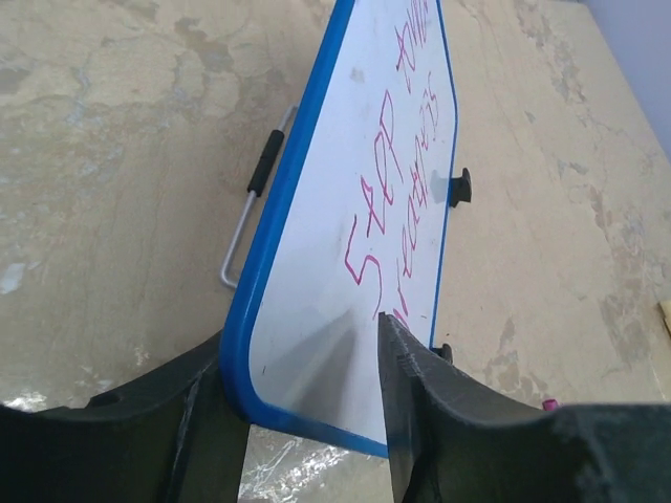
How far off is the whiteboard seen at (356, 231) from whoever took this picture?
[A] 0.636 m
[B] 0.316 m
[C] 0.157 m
C
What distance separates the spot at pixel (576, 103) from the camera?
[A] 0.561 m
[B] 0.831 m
A
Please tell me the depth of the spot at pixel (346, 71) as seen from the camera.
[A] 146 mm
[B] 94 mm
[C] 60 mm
A
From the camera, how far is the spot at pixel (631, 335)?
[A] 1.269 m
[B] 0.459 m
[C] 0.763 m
B
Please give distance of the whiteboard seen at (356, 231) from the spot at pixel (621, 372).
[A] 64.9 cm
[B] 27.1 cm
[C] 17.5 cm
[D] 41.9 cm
D
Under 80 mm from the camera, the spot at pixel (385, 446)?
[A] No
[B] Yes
A
